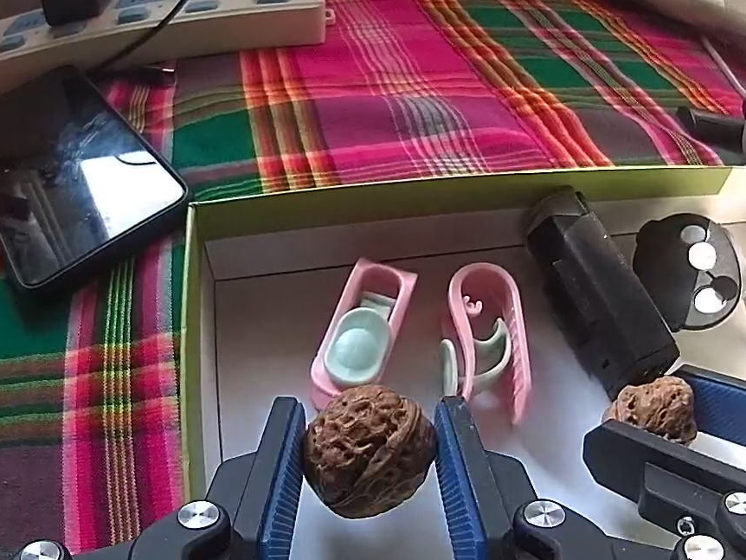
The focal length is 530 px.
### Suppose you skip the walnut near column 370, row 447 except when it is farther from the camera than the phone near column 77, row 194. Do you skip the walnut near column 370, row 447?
yes

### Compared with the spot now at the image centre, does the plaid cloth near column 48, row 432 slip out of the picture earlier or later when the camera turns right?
earlier

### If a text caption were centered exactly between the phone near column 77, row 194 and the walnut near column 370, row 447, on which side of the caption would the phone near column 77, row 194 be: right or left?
left

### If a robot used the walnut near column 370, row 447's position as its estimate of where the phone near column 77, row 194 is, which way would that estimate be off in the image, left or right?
right

